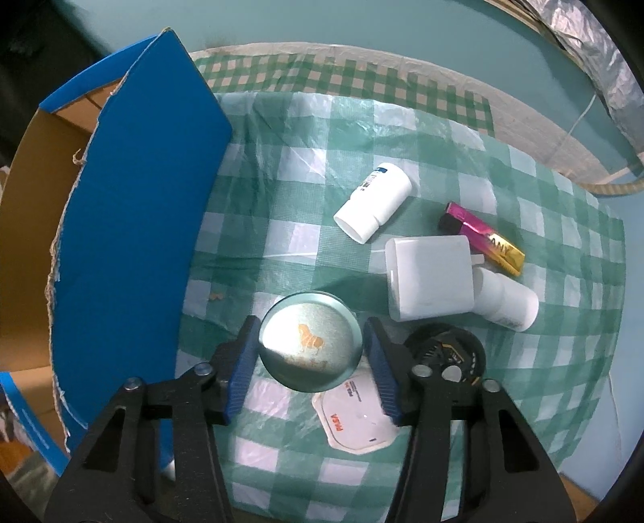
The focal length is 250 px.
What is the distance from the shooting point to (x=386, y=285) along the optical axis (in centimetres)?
15.8

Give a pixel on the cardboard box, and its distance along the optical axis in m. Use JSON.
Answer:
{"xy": [133, 225], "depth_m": 0.101}

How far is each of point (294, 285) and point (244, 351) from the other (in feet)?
0.254

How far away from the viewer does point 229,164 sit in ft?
0.580

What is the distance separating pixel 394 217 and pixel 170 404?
16.4cm

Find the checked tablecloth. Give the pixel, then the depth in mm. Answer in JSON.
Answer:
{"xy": [281, 225], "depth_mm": 168}

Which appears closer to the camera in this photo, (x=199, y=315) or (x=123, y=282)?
(x=123, y=282)

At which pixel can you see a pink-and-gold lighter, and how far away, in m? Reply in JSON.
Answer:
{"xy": [483, 237], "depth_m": 0.145}

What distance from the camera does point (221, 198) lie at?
0.174 metres

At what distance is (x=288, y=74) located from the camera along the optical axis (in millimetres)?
548

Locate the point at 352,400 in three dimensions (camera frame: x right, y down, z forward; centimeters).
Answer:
(2.4, 8.4, 13.1)

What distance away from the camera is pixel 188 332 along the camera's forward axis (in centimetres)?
16.4

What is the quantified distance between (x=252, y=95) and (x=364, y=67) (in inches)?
22.49

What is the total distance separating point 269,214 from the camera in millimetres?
170

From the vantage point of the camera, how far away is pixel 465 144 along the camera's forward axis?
164 millimetres

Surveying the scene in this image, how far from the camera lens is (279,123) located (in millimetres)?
177

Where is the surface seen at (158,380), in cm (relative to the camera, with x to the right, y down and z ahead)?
(-10.9, 8.6, 13.6)

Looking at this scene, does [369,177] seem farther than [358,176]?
No

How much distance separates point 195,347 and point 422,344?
156 millimetres

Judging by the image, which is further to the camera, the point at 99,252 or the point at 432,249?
the point at 432,249
